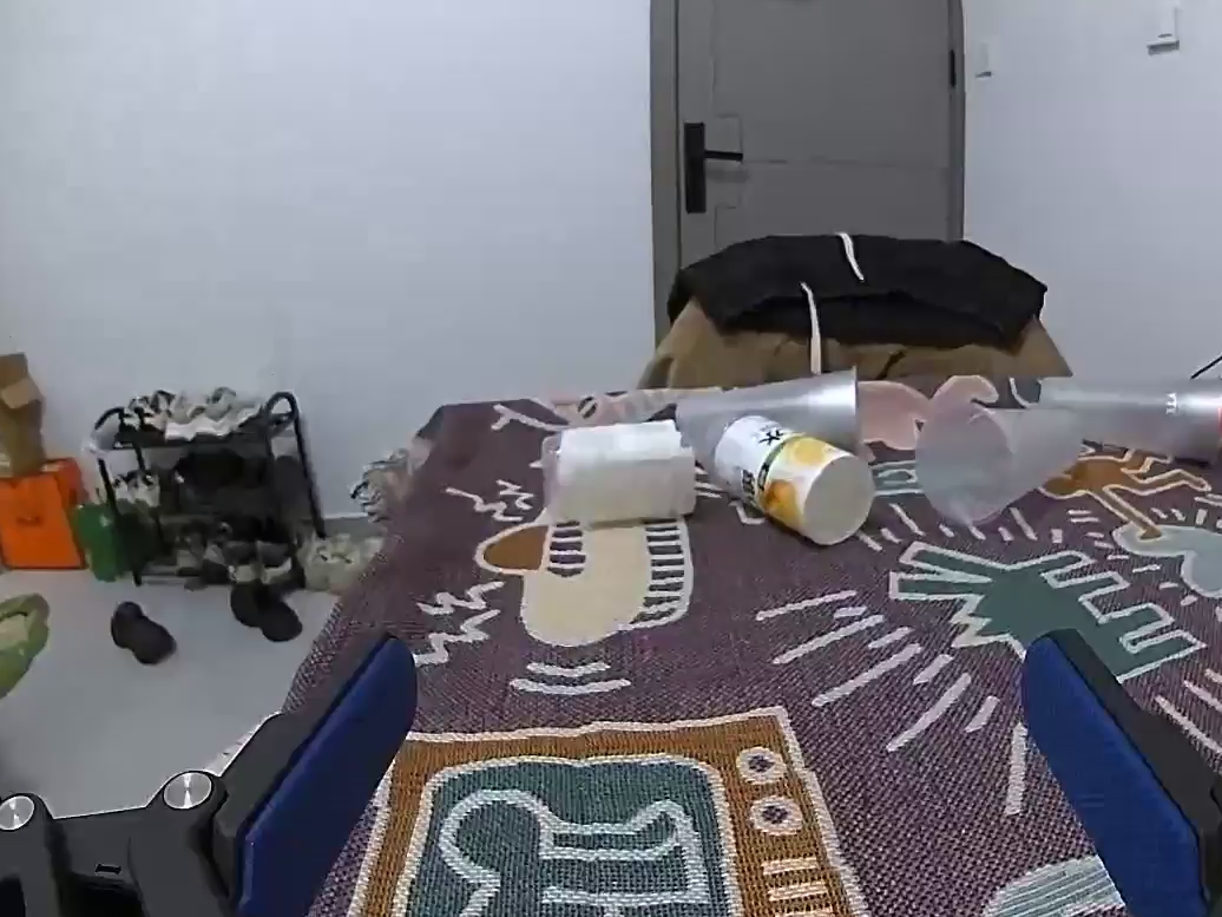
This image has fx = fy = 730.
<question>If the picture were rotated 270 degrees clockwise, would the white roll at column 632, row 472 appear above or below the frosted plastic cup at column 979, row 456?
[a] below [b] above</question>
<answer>[a] below</answer>
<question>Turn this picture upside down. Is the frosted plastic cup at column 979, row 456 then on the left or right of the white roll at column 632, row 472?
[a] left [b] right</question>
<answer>[a] left</answer>
